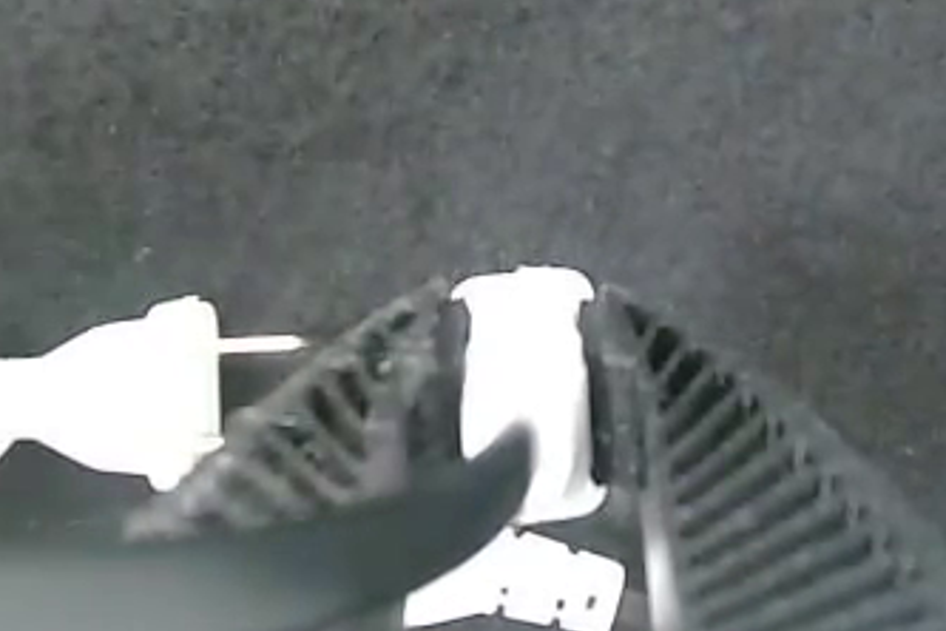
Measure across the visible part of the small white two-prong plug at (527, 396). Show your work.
True span ≈ 1.3 cm
Opposite edges: (461, 400), (589, 393)
Span in pixels = sqrt((589 - 461)^2 + (400 - 393)^2) = 128 px
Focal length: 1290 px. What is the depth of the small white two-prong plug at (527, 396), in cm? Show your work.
Distance = focal length * true span / span in pixels = 1290 * 1.3 / 128 = 13.1 cm
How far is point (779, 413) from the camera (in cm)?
11.3
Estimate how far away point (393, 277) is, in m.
0.180
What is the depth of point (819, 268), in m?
0.181
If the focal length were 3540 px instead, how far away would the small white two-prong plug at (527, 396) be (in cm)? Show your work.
Distance = focal length * true span / span in pixels = 3540 * 1.3 / 128 = 36.0 cm
